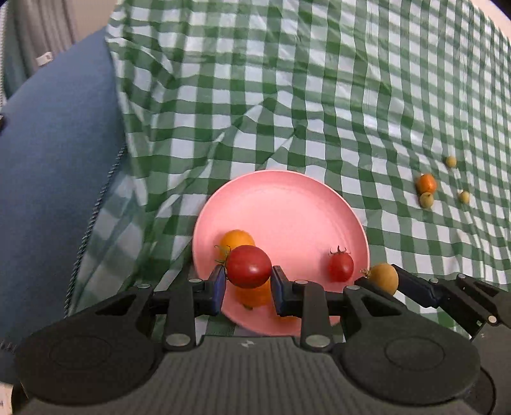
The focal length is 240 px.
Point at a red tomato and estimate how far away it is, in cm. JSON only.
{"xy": [247, 264], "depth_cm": 13.7}
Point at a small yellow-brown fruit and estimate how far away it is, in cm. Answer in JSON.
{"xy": [426, 199], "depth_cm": 31.6}
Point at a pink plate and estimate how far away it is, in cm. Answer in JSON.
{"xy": [295, 218], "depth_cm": 28.6}
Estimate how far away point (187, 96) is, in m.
0.361
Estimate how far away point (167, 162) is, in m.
0.309
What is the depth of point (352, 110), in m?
0.415
